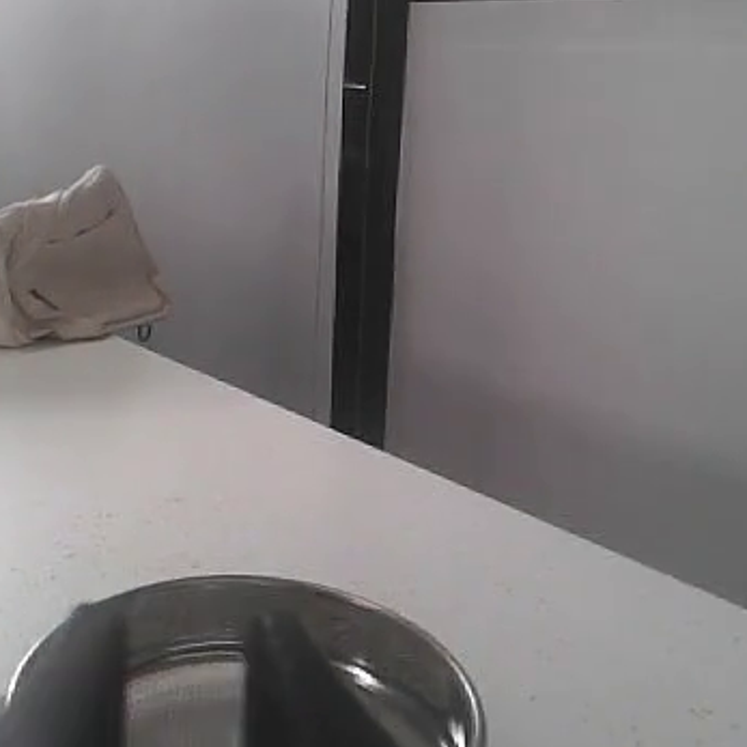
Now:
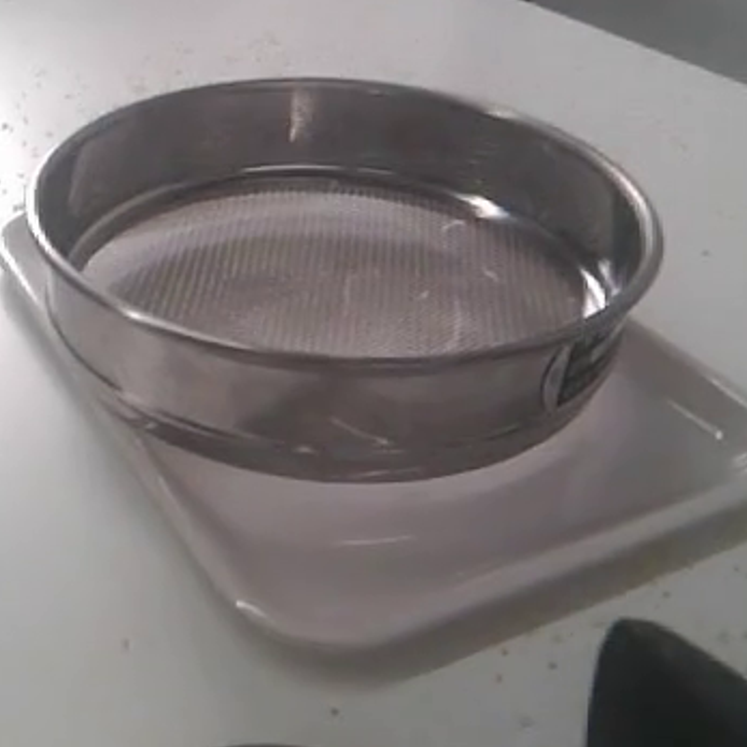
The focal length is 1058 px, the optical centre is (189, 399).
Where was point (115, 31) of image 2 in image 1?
[46, 497]
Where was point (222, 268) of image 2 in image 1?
[156, 744]
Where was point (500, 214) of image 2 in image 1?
[372, 681]
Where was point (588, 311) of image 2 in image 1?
out of view
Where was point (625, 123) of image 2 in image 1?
[463, 570]
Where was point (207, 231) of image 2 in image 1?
[141, 708]
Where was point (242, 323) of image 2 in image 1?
out of view
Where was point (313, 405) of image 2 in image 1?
out of view
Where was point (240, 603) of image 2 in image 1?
out of view
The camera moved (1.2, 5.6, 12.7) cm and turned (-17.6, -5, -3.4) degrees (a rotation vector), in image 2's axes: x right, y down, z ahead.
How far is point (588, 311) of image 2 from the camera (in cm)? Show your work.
Same point in image 1: out of view, so can't triangulate
Estimated depth ≈ 38.2 cm
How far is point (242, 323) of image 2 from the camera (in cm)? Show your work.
Same point in image 1: out of view, so can't triangulate
Estimated depth ≈ 39.5 cm
